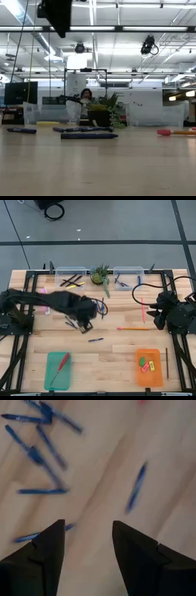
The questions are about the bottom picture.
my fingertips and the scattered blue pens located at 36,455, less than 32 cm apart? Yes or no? Yes
